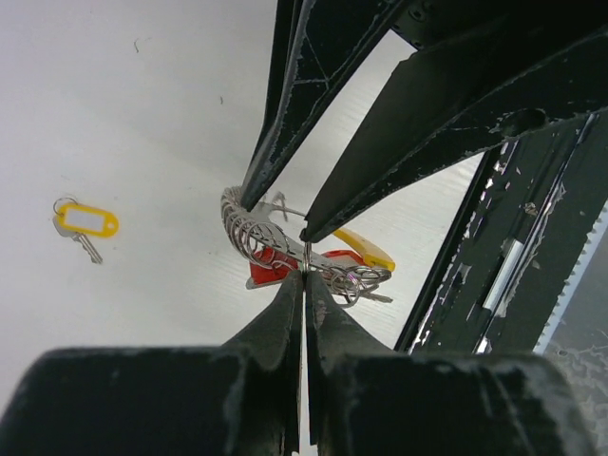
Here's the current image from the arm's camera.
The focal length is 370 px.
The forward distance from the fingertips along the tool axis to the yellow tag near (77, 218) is 12.3 cm.
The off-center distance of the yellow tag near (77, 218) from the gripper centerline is 19.1 cm to the left.
